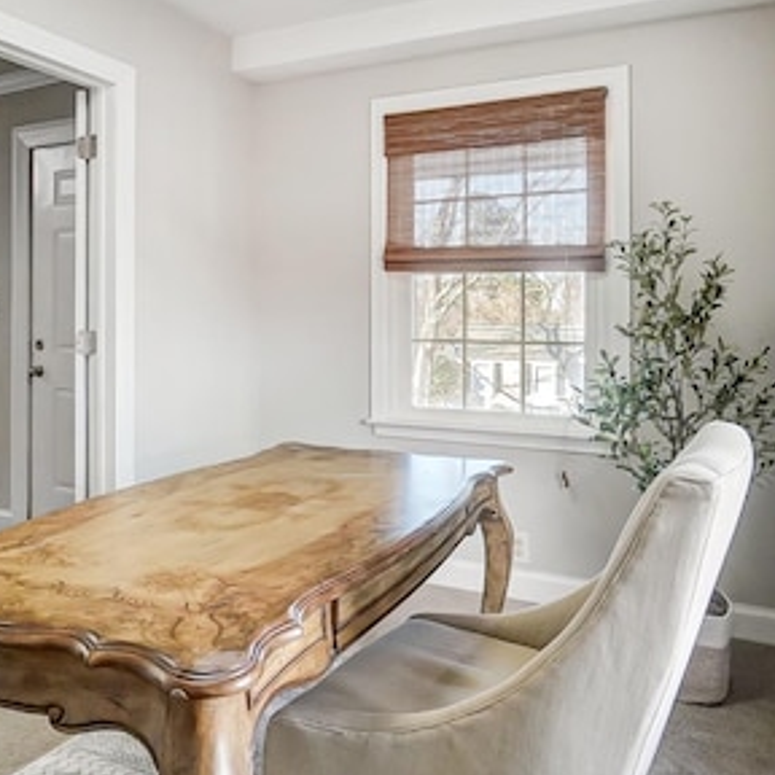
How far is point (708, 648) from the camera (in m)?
2.307
